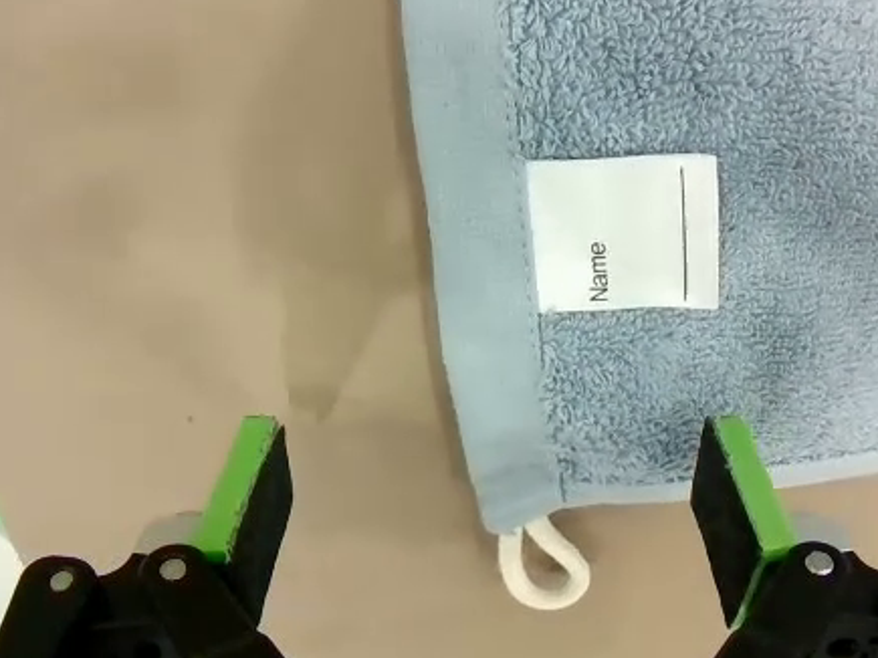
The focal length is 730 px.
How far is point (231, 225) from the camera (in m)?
0.139
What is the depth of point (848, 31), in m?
0.116
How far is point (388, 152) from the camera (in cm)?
13.2
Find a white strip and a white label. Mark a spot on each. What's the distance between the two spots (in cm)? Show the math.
White strip: at (543, 598), depth ≈ 17.0 cm
White label: at (624, 229), depth ≈ 13.4 cm
Gap across the image ≈ 9.3 cm
Depth gap = 17.0 - 13.4 = 3.6 cm
Straight-line distance = √(gap across the image² + depth gap²) = √(9.3² + 3.6²) = 10.0 cm
